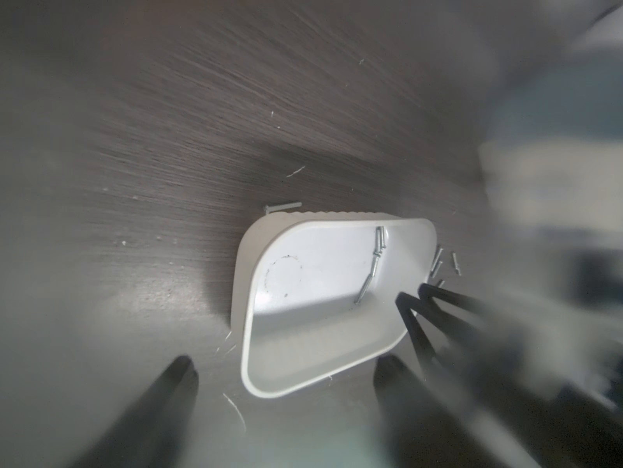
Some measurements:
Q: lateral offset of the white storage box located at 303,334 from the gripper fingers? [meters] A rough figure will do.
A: 0.03 m right
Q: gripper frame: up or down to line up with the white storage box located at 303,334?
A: down
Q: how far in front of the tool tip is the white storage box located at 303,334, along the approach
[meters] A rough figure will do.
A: ~0.17 m
